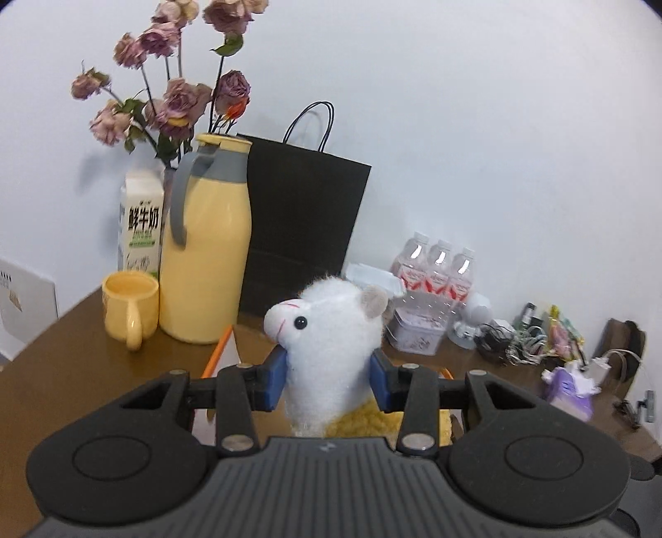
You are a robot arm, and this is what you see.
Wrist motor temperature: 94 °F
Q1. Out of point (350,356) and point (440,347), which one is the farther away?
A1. point (440,347)

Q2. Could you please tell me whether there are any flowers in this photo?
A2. Yes, there are some flowers at the upper left.

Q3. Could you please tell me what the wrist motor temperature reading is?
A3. It is 94 °F.

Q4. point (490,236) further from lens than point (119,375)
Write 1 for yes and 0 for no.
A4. 1

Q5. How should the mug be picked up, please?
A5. Gently by its handle, keeping it upright.

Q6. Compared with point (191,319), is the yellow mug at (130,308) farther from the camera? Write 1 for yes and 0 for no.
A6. 0

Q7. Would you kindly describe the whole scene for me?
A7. A brown table stands against a pale wall, holding a jug, a mug, a carton, flowers, a black paper bag, clear bottles and assorted small items and cables. In front, a fluffy white toy animal is seen between the two jaws of a dark gripper.

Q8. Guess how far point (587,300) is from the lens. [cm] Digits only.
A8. 75.7

